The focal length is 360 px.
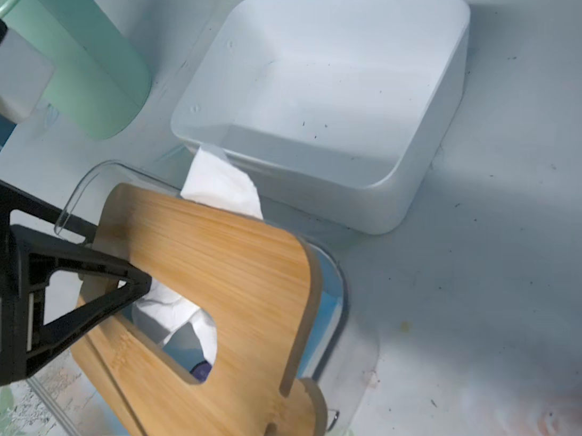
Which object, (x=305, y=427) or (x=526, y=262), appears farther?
(x=526, y=262)

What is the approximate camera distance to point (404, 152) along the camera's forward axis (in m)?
0.21

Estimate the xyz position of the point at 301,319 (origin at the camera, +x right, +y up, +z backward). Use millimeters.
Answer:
(3, -33, -121)

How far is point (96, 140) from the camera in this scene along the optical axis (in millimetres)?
428

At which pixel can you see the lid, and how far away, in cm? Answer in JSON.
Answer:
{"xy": [234, 324], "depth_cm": 13.7}

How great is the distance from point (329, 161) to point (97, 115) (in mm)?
270

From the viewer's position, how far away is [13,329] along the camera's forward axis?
13.0 cm

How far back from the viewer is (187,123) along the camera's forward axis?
0.30 m

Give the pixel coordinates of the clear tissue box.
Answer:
(342, 296)

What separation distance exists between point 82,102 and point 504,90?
37.8 cm

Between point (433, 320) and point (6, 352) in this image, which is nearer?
point (6, 352)

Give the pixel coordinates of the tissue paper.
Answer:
(178, 307)

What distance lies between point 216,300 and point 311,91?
0.772ft

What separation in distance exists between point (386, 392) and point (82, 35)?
38.3 cm

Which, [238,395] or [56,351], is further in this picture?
[56,351]

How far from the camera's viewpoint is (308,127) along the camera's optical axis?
31.7 cm

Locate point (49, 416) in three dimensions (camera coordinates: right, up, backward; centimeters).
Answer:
(-21.7, -16.5, -28.1)

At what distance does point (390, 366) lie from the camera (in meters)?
0.22

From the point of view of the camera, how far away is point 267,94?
35.3 cm

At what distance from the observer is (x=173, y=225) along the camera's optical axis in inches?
6.90
